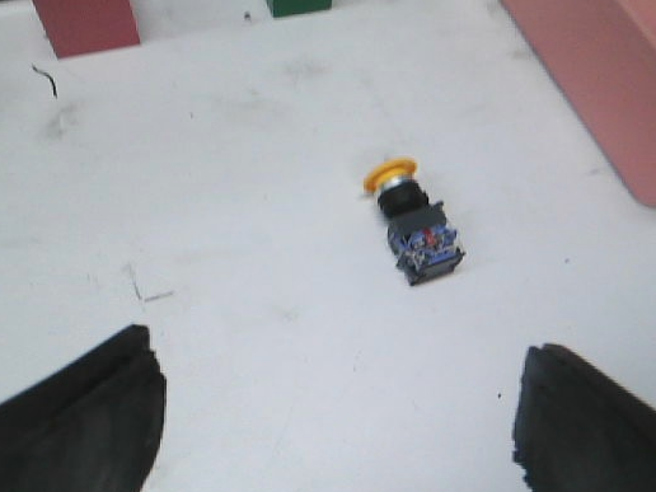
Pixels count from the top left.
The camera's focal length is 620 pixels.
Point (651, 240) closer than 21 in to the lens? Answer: Yes.
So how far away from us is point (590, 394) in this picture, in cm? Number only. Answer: 8.8
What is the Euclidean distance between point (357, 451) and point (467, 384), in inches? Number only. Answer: 2.9
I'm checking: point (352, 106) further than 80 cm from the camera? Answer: No.
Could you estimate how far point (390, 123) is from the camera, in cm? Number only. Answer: 44.6
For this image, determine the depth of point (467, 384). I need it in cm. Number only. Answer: 35.9
